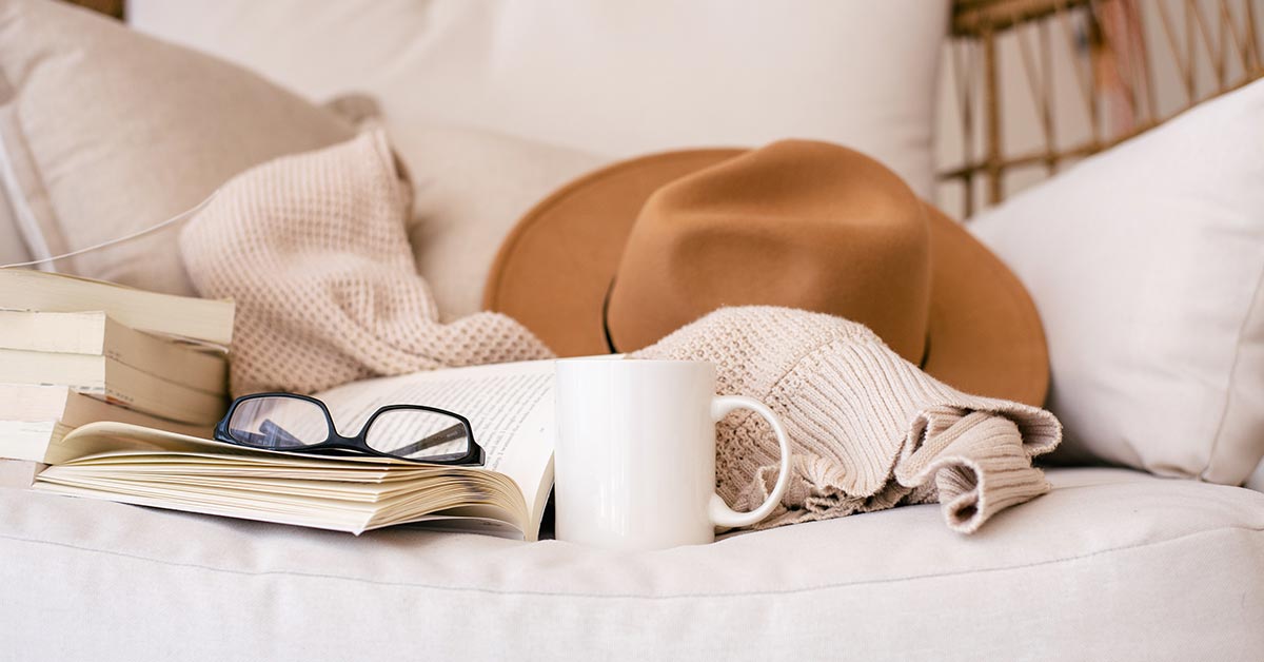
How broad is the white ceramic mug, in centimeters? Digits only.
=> 9.8
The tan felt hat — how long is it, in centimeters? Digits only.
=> 36.2
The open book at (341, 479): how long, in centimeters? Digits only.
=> 25.0
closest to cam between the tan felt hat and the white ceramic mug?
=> white ceramic mug
